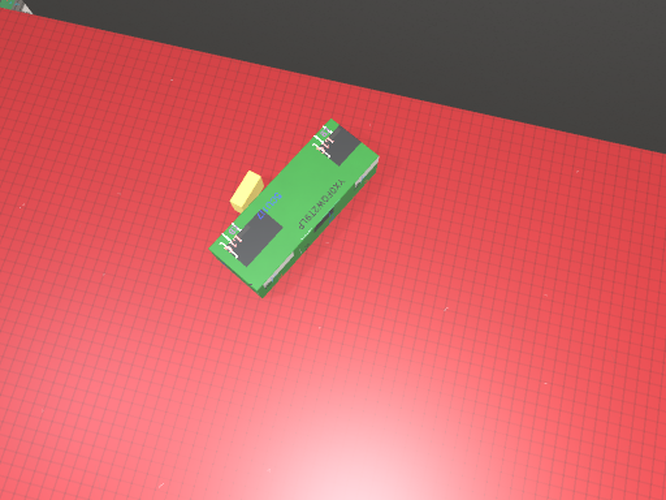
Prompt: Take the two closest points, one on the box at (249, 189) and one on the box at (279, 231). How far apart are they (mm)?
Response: Approx. 13 mm.

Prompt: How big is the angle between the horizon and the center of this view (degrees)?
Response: Approx. 76 degrees.

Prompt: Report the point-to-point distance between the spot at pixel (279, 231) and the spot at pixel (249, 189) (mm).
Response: Approx. 85 mm.

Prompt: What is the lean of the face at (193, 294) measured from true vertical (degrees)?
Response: Approx. 90 degrees.

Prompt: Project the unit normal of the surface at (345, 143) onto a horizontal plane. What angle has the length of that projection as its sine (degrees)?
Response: Approx. 0 degrees.

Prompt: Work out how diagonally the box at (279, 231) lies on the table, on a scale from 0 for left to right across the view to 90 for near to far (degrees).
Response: Approx. 49 degrees.

